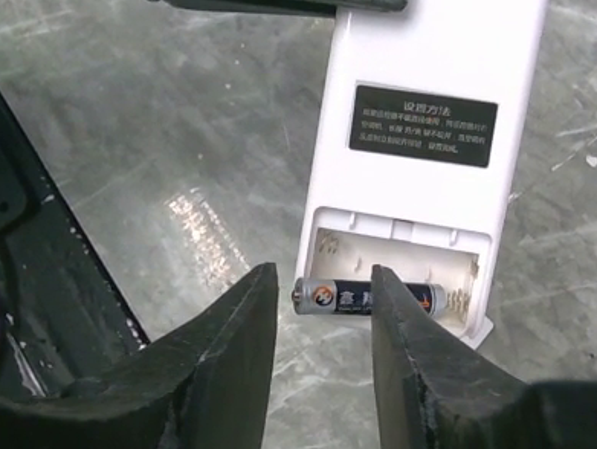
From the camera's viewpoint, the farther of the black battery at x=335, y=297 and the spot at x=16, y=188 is the spot at x=16, y=188.
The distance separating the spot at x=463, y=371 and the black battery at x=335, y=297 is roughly 8cm.
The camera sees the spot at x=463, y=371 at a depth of 8cm.
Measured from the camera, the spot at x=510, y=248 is 31cm away.
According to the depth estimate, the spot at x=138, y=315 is 35cm from the camera.
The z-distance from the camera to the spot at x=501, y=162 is 15cm.
